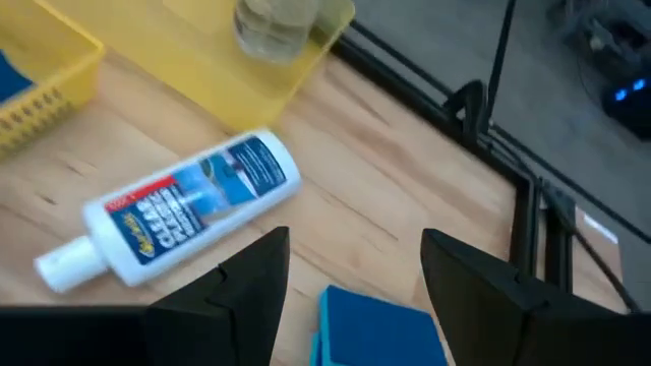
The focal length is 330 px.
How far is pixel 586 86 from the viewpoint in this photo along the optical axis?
2.712 metres

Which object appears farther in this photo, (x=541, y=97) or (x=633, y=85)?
(x=633, y=85)

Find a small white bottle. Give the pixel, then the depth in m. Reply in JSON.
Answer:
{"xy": [188, 206], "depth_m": 0.234}

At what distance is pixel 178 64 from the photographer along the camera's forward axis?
27.2 cm

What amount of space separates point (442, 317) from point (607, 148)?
10.183ft

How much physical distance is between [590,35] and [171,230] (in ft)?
12.144

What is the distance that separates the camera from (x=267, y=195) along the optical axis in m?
0.266

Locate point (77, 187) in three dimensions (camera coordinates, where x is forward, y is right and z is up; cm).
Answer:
(24.1, -18.1, -0.2)

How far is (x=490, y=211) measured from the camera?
406 millimetres

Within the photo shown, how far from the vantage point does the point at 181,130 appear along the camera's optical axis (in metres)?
0.292

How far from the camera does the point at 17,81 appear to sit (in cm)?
24.4

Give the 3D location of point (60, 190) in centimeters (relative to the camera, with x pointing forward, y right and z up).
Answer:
(23.6, -18.9, -0.4)

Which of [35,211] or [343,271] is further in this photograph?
[343,271]

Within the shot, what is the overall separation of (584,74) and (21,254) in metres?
3.661

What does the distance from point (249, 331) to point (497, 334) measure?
0.166 feet

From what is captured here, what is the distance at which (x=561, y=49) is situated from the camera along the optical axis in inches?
111.38

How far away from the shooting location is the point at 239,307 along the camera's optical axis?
0.206 ft
